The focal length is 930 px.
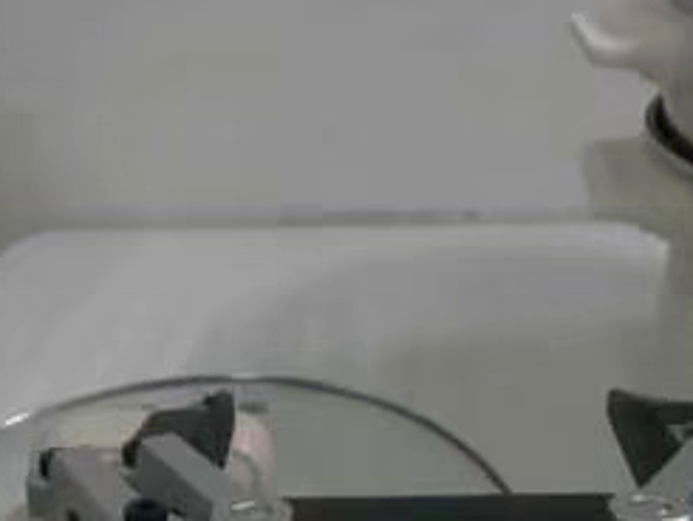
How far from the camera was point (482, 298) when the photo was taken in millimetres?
574

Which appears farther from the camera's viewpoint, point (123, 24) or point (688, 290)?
point (123, 24)

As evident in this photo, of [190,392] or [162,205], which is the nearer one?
[190,392]

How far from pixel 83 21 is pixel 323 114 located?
18.1 cm

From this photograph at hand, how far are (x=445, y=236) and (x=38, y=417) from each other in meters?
0.314

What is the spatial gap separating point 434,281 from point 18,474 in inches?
10.94

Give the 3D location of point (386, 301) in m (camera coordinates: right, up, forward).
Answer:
(0.025, -0.024, 0.575)

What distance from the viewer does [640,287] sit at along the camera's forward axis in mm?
576

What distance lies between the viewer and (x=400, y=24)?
632 mm

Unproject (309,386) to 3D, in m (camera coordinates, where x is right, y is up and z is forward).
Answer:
(-0.018, -0.062, 0.474)

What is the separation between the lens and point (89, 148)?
0.687 meters

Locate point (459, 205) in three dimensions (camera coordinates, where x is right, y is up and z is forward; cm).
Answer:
(8.4, 4.1, 68.4)

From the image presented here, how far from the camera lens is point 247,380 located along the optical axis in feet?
1.599

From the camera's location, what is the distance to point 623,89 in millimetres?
639

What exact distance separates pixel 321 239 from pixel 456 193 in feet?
0.345

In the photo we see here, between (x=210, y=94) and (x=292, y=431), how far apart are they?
308 mm

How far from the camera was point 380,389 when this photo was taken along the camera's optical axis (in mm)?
483

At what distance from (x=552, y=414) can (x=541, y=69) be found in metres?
0.279

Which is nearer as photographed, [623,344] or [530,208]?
[623,344]

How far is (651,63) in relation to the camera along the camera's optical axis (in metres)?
0.313

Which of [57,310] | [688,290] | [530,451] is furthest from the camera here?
[57,310]

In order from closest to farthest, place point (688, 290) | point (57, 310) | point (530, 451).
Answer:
point (688, 290)
point (530, 451)
point (57, 310)

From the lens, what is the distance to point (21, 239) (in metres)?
0.720
